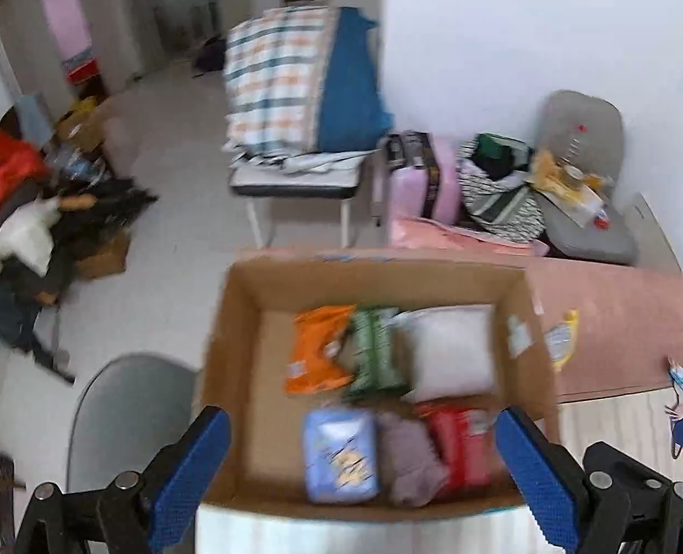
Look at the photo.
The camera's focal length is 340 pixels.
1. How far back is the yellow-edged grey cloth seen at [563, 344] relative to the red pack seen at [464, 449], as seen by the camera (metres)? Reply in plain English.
The yellow-edged grey cloth seen at [563, 344] is 0.097 m farther back.
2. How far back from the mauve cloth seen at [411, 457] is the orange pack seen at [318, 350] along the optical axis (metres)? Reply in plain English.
Roughly 0.071 m.
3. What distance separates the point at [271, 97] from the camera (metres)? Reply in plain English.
Depth: 0.887 m.
